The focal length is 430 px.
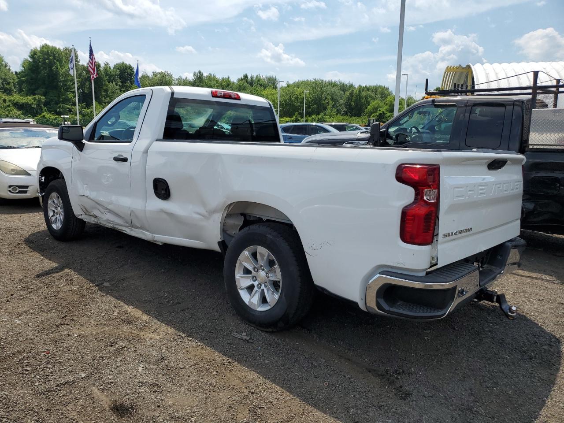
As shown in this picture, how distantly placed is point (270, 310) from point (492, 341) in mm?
1760

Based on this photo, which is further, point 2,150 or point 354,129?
point 354,129

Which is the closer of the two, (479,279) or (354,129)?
(479,279)

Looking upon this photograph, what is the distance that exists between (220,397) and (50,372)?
3.80ft

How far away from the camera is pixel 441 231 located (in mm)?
2535

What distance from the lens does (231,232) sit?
12.8 ft

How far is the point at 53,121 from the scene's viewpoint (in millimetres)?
63781

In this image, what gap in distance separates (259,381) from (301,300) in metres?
0.62

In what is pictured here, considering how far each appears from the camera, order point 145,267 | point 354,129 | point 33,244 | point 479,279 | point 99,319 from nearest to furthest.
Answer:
1. point 479,279
2. point 99,319
3. point 145,267
4. point 33,244
5. point 354,129

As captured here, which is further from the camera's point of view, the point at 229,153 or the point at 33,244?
the point at 33,244

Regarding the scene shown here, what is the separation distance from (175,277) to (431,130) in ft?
12.6

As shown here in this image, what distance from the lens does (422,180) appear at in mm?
2422

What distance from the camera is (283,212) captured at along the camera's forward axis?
3045mm

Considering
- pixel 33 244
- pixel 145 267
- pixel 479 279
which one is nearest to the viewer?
pixel 479 279

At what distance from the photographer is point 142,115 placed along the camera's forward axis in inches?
173

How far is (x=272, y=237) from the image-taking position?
3.16 m

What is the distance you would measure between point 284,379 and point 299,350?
0.37 meters

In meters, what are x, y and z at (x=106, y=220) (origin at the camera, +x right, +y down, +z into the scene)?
(-2.00, 0.10, 4.90)

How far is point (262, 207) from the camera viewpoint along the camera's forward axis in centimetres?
347

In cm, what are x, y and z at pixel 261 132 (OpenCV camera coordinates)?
(-25, -94, 514)

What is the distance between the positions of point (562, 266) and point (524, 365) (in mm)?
2890

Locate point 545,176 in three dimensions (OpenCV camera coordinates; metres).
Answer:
(3.18, -0.42, 5.19)

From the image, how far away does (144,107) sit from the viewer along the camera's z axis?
4.41 metres
